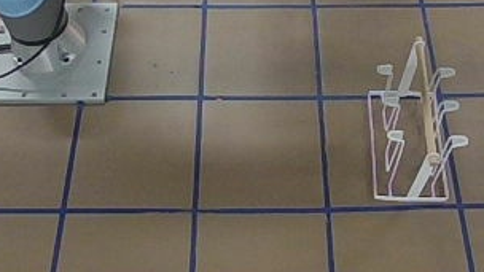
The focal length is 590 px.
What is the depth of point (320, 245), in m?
1.028
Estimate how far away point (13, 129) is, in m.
1.149
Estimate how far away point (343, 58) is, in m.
1.228
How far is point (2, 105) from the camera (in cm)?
117.6
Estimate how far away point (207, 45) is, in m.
1.249
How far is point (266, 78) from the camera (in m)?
1.210
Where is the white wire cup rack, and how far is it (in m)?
(409, 147), 1.118 m
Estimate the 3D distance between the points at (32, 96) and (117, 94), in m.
0.166
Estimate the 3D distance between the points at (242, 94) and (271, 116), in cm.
7.7
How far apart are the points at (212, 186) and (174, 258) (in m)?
0.148
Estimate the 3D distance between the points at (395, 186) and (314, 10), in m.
0.445
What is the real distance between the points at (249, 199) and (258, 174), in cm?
5.4
